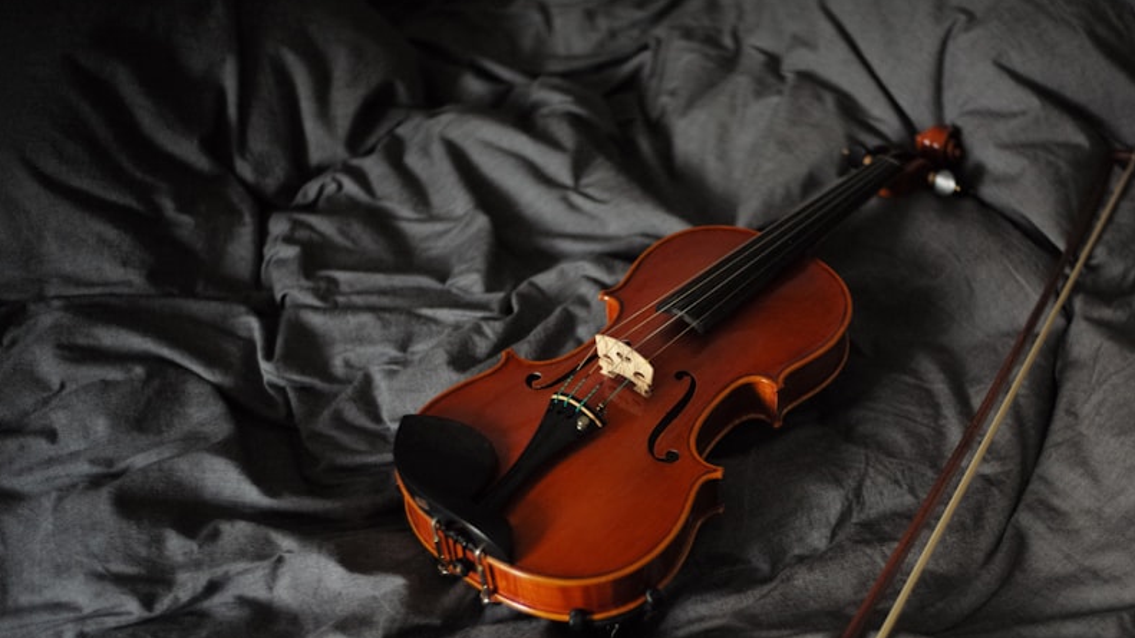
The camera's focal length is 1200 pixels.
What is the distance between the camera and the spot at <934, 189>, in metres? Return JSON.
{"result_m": 1.291}
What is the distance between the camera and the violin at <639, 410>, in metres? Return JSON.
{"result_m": 0.982}
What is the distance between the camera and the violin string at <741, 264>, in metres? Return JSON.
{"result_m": 1.098}
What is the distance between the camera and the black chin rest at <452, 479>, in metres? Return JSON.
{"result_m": 0.895}
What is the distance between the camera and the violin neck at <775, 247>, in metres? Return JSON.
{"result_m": 1.122}
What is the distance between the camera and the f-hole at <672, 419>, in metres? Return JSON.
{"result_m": 0.983}
